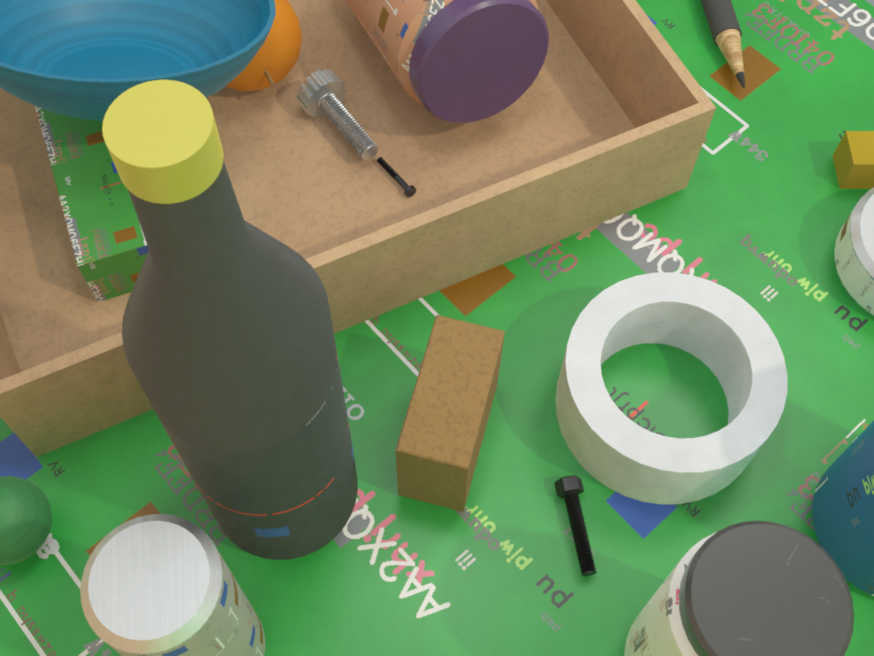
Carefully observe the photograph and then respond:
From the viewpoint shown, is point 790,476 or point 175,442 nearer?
point 175,442

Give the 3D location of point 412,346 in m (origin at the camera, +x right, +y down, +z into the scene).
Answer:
(-0.013, 0.010, 0.601)

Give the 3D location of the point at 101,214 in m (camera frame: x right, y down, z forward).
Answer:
(-0.181, -0.061, 0.586)

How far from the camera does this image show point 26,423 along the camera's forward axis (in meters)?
0.54

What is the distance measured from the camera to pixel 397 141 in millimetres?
662

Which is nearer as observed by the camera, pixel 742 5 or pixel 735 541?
pixel 735 541

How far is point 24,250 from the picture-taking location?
624 mm

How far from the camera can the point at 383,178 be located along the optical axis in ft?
2.13

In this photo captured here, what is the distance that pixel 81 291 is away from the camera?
2.007 feet

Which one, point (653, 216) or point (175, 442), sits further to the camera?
point (653, 216)

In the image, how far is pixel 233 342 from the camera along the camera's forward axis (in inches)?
14.21

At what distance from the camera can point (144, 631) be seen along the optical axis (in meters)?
0.40

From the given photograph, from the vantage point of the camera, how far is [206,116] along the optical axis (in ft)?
0.97

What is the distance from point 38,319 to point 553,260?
292 millimetres

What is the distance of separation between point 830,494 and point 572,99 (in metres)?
0.29

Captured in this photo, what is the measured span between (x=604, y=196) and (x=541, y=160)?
60 millimetres

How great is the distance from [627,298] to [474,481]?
124mm
